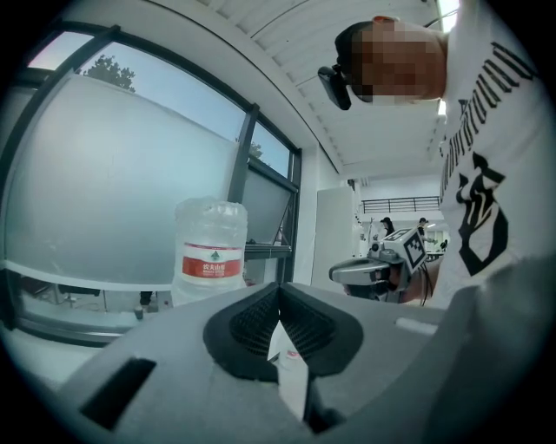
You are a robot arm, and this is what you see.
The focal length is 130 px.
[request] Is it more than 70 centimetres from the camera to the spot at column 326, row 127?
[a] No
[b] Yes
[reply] [b] Yes
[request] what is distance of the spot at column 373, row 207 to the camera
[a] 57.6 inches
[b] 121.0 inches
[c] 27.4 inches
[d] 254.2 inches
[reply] [d] 254.2 inches
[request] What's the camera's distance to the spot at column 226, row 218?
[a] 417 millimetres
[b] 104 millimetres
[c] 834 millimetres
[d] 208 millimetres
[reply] [a] 417 millimetres
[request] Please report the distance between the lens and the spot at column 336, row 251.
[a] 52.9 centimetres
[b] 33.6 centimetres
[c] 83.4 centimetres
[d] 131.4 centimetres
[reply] [d] 131.4 centimetres
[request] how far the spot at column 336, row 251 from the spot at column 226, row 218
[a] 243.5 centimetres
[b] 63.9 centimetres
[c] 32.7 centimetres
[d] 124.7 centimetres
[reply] [d] 124.7 centimetres
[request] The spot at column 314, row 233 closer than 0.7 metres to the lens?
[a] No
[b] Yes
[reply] [a] No
